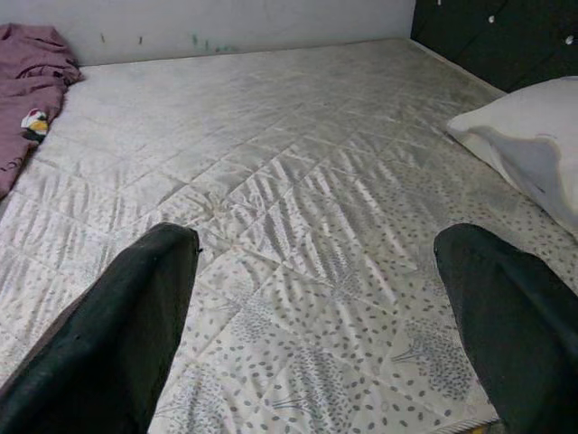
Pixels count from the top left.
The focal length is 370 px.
Q: How much deeper does point (130, 83) sit in the image than point (220, 163), in inches?
A: 13.0 inches
Q: dist point (389, 370) to point (74, 80), in inches?
A: 46.8 inches
Q: Distance of point (74, 80) from camera < 60 inches? True or false?
A: true
Q: I'd like the distance from the camera to point (389, 370). (Unit: inches)
A: 17.7 inches
Q: What depth does the camera see point (447, 377) at, in inches?
A: 17.4 inches
Q: Camera distance of point (202, 193), in inches?
A: 28.1 inches
Q: Please give distance of point (202, 193) from point (130, 83). (Unit: inches)
A: 24.9 inches
